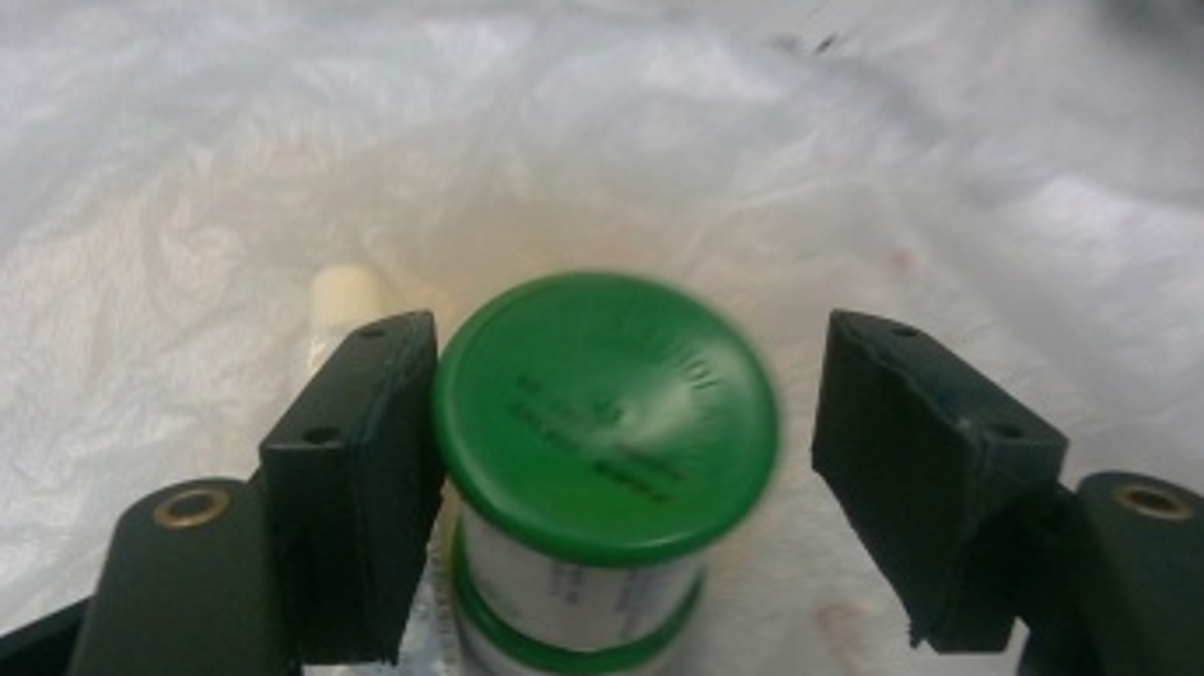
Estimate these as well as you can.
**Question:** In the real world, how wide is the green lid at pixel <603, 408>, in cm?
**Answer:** Around 3.7 cm, I'd say.

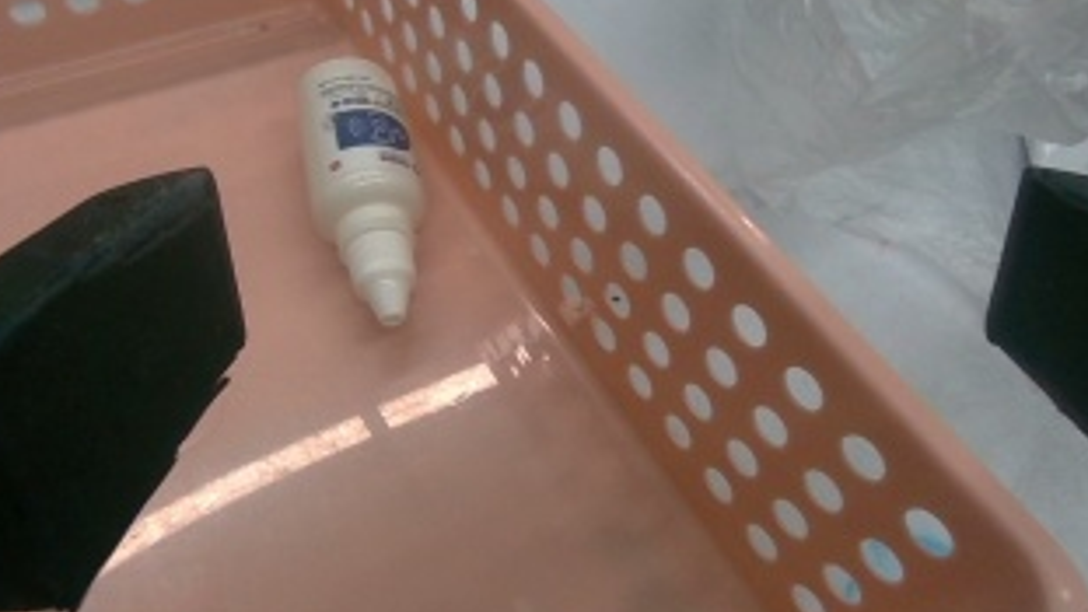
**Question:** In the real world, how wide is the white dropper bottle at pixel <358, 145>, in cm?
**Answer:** Around 2.7 cm, I'd say.

